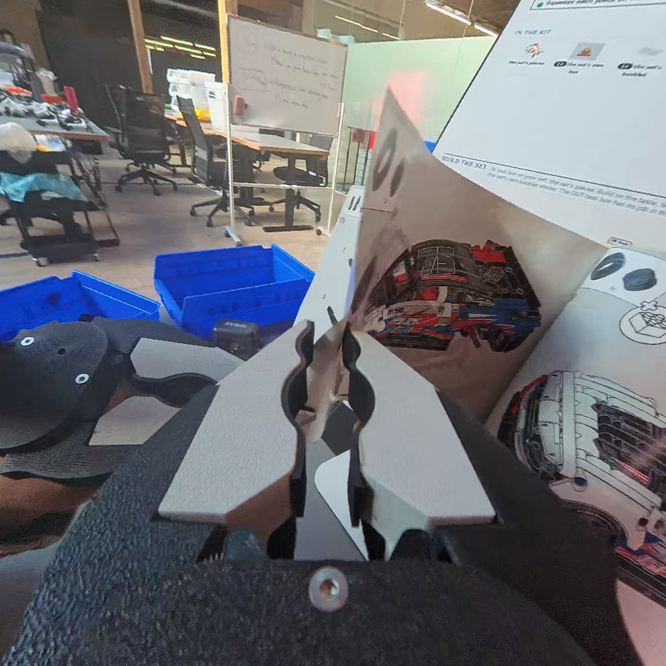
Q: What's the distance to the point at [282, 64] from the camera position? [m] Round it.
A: 2.6
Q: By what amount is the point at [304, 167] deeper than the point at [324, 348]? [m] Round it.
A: 3.8
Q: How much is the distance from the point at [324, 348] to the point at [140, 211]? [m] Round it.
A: 4.2
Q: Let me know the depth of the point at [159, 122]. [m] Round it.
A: 4.0
